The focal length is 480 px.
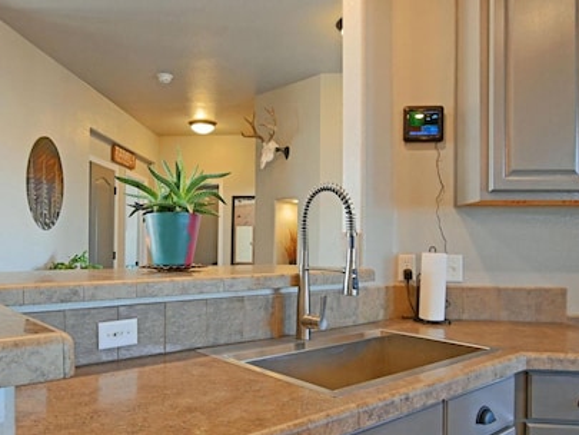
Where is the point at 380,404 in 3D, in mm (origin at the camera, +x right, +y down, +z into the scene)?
(185, 385, 1002)

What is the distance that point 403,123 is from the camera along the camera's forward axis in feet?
7.50

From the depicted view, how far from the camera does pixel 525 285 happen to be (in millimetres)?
2240

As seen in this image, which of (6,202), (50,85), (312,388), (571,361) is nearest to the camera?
(312,388)

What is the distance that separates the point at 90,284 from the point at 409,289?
1458 millimetres

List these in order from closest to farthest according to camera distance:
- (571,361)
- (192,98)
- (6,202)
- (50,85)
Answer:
(571,361), (6,202), (50,85), (192,98)

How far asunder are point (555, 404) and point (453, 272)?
78 centimetres

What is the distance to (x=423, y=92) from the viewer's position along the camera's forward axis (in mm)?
2305

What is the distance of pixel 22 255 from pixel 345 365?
9.82ft

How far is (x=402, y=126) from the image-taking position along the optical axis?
2.29 metres

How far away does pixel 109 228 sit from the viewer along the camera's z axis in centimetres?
566

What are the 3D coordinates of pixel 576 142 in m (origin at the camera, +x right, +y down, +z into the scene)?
(1.04, -0.27, 1.96)

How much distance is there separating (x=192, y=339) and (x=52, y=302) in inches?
16.8

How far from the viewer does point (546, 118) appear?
1967 millimetres

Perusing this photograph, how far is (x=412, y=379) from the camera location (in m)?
1.15

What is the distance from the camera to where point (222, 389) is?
3.31ft

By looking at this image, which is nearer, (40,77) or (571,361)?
(571,361)

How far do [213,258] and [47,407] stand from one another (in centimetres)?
621

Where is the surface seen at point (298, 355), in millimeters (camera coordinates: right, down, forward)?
(24, 430, 1495)

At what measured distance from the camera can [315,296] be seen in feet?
5.78

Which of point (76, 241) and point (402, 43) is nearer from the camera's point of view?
point (402, 43)

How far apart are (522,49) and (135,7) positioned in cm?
244

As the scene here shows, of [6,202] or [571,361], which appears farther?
[6,202]
